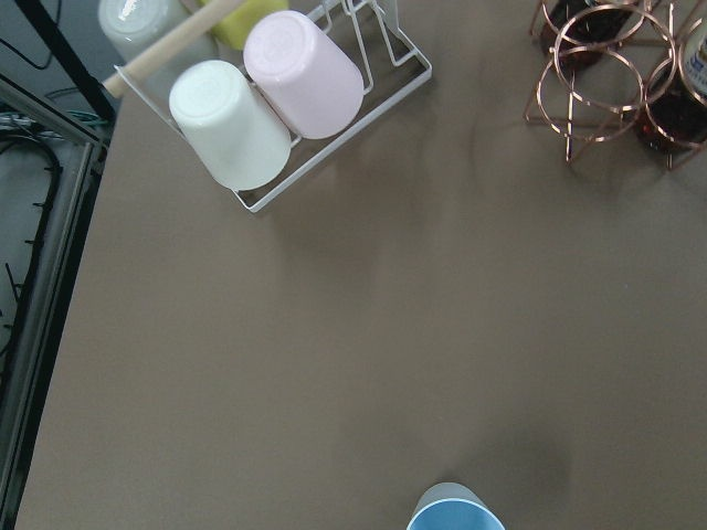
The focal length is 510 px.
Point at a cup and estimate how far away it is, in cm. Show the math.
Location: (236, 135)
Opposite edges: (190, 68), (269, 180)
Span in the image = sqrt((269 - 190)^2 + (180 - 68)^2) = 137 px
Actual span ≈ 10.4 cm
Distance from the camera = focal length * actual span / span in the image = 510 * 10.4 / 137 = 38.7 cm
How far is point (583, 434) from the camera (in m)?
0.456
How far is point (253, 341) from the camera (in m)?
0.515
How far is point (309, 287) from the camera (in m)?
0.518
